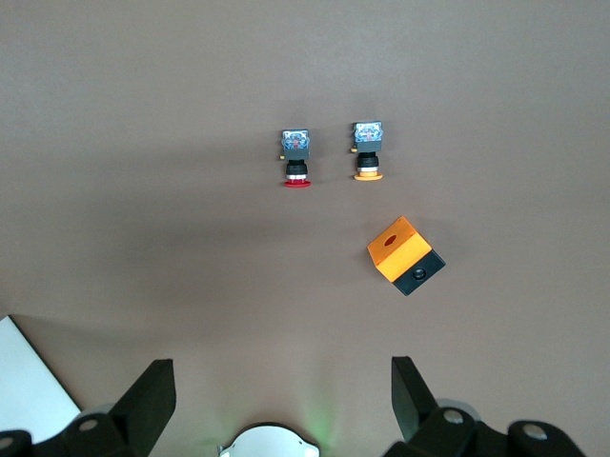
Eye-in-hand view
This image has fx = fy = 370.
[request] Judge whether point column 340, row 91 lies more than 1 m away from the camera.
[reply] Nope
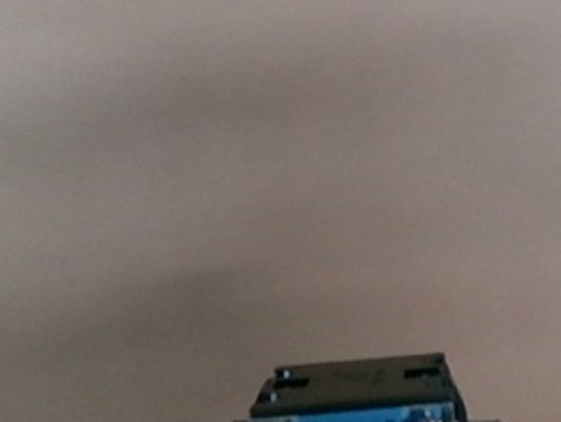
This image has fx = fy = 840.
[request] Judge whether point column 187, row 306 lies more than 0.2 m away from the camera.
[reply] Yep
